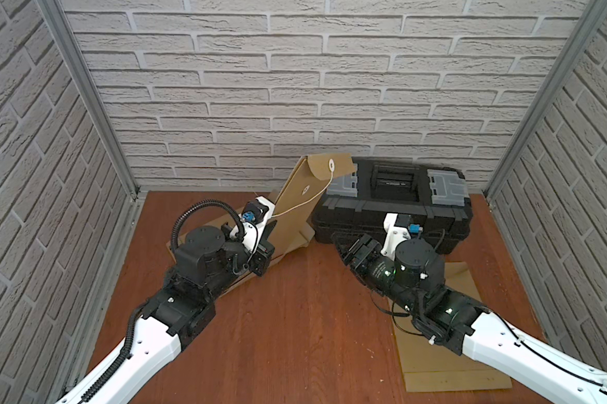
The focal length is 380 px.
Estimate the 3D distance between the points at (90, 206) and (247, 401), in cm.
66.1
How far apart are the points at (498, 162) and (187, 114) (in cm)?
95.8
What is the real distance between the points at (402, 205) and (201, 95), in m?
0.610
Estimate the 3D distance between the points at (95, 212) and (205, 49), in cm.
53.6
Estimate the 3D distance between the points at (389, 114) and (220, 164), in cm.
53.3
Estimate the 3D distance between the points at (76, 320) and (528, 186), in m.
1.297
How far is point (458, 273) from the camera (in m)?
1.023
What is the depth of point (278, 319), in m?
0.948
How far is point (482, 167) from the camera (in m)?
1.207
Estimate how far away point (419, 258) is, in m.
0.554
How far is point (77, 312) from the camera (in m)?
0.973
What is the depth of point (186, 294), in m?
0.581
